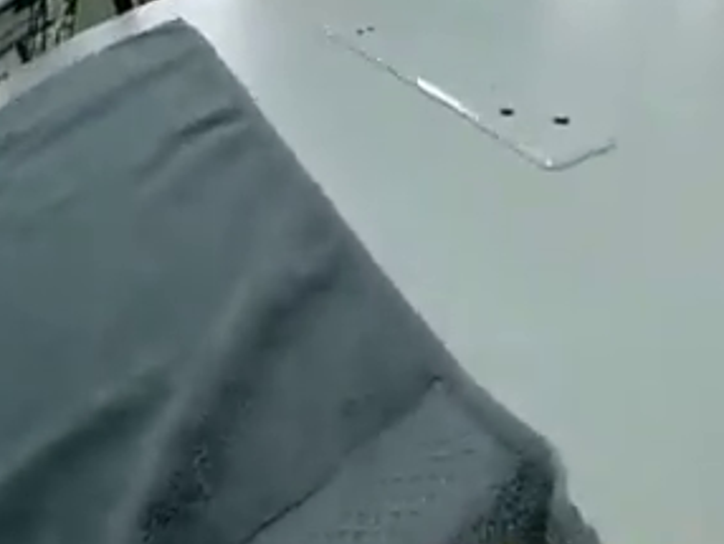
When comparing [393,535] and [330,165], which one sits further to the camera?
[330,165]

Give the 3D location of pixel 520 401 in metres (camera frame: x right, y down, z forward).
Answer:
(0.052, 0.043, 0.170)

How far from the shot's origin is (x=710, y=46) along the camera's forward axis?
399mm

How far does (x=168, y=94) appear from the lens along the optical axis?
40.7cm

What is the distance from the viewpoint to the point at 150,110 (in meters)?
0.39

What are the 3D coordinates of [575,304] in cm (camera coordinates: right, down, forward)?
(8.2, 1.2, 19.6)

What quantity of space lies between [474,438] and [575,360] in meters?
0.05

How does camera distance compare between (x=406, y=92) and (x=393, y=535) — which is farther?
(x=406, y=92)

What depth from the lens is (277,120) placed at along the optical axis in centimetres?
33.7

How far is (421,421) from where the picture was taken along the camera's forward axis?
170mm

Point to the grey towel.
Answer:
[107,395]

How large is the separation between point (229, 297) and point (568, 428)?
14.7 cm

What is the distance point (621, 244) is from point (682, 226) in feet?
0.12

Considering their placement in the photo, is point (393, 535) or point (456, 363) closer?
point (393, 535)

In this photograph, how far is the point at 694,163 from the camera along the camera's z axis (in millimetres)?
258

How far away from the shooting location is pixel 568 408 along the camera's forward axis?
16.4 cm

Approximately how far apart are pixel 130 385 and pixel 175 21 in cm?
53.8

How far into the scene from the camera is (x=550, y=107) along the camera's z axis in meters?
0.31
